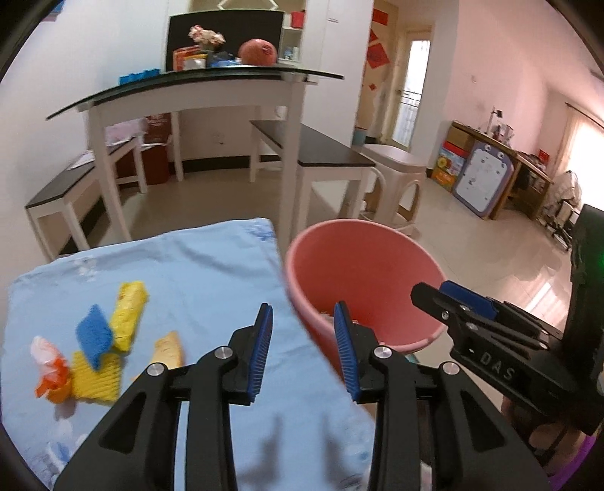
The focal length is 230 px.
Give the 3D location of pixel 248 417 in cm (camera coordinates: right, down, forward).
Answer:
(-4.8, 15.0, 16.3)

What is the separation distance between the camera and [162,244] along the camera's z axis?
299 mm

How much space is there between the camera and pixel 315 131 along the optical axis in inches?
45.73

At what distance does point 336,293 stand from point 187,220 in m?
1.089

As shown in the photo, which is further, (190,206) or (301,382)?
(190,206)

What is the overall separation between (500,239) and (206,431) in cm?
232.1

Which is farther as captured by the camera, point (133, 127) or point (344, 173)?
point (133, 127)

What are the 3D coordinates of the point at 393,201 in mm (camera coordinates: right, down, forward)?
(404, -210, 962)

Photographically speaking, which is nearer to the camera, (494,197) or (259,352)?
(259,352)

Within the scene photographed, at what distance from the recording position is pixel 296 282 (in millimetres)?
244

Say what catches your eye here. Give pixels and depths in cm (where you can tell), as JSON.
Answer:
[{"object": "light blue cloth", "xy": [196, 272], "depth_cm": 28.5}, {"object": "orange-and-white wrapper", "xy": [49, 366]}, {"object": "yellow knitted cloth", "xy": [96, 377]}, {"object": "small yellow packet", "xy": [128, 316], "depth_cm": 19.9}, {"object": "pink bucket", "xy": [362, 264], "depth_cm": 38.6}]

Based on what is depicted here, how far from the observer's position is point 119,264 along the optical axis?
266 mm

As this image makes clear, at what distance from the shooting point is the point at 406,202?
4.114ft

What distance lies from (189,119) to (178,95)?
1238 mm

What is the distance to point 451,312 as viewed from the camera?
0.379ft

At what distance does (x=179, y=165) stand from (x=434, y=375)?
183.7cm

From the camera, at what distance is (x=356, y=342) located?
8.7cm

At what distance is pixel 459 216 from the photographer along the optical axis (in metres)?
1.682
